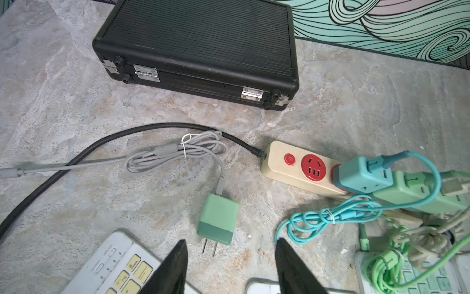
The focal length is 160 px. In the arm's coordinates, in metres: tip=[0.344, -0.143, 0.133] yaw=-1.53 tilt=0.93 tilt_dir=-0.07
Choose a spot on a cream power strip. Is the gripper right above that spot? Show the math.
Cream power strip: pixel (277, 165)
Where the gripper would land: (219, 239)
Gap right in the picture ≈ 0.079 m
Gap up in the picture ≈ 0.085 m
Picture right, in the arm's axes = (cos(yaw), sin(yaw)) = (cos(-1.53), sin(-1.53)) = (0.041, -0.999)
Picture up, in the arm's axes = (-sin(yaw), cos(yaw)) = (0.999, 0.041)
Move = gap right × picture right + gap up × picture up = 0.079 × (0.041, -0.999) + 0.085 × (0.999, 0.041) = (0.088, -0.075) m
Goal = tip + move = (0.344, -0.143) + (0.088, -0.075) = (0.432, -0.218) m
Distance to move = √(0.088² + (-0.075)²) = 0.116 m
Lined up (within 0.02 m)? 0.116 ≥ 0.02, so no
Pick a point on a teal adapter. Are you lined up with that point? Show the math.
Teal adapter: pixel (361, 175)
Where the gripper would land: (219, 239)
Gap right in the picture ≈ 0.158 m
Gap up in the picture ≈ 0.061 m
Picture right, in the arm's axes = (cos(yaw), sin(yaw)) = (cos(-1.53), sin(-1.53)) = (0.041, -0.999)
Picture up, in the arm's axes = (-sin(yaw), cos(yaw)) = (0.999, 0.041)
Move = gap right × picture right + gap up × picture up = 0.158 × (0.041, -0.999) + 0.061 × (0.999, 0.041) = (0.067, -0.155) m
Goal = tip + move = (0.344, -0.143) + (0.067, -0.155) = (0.411, -0.298) m
Distance to move = √(0.067² + (-0.155)²) = 0.169 m
Lined up (within 0.02 m)? 0.169 ≥ 0.02, so no
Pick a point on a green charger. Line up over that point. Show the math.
Green charger: pixel (218, 221)
Where the gripper would land: (219, 239)
Gap right in the picture ≈ -0.001 m
Gap up in the picture ≈ 0.018 m
Picture right, in the arm's axes = (cos(yaw), sin(yaw)) = (cos(-1.53), sin(-1.53)) = (0.041, -0.999)
Picture up, in the arm's axes = (-sin(yaw), cos(yaw)) = (0.999, 0.041)
Move = gap right × picture right + gap up × picture up = -0.001 × (0.041, -0.999) + 0.018 × (0.999, 0.041) = (0.018, 0.002) m
Goal = tip + move = (0.344, -0.143) + (0.018, 0.002) = (0.362, -0.141) m
Distance to move = √(0.018² + 0.002²) = 0.018 m
Lined up before the move (within 0.02 m)? 0.018 < 0.02, so yes
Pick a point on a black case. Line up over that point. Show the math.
Black case: pixel (201, 45)
Where the gripper would land: (219, 239)
Gap right in the picture ≈ -0.037 m
Gap up in the picture ≈ 0.247 m
Picture right, in the arm's axes = (cos(yaw), sin(yaw)) = (cos(-1.53), sin(-1.53)) = (0.041, -0.999)
Picture up, in the arm's axes = (-sin(yaw), cos(yaw)) = (0.999, 0.041)
Move = gap right × picture right + gap up × picture up = -0.037 × (0.041, -0.999) + 0.247 × (0.999, 0.041) = (0.245, 0.047) m
Goal = tip + move = (0.344, -0.143) + (0.245, 0.047) = (0.589, -0.096) m
Distance to move = √(0.245² + 0.047²) = 0.249 m
Lined up before the move (within 0.02 m)? 0.249 ≥ 0.02, so no
